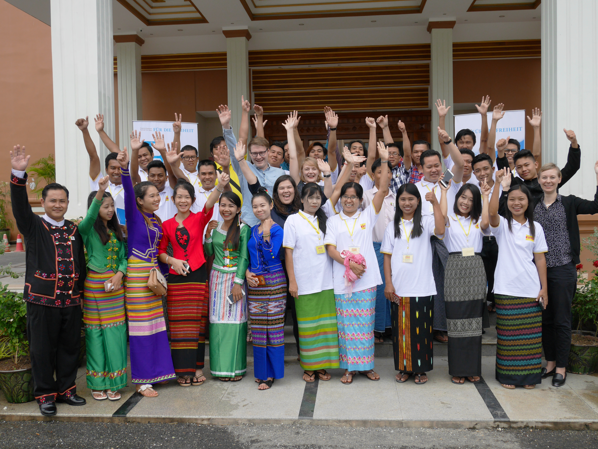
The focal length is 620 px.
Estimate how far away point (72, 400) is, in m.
4.560
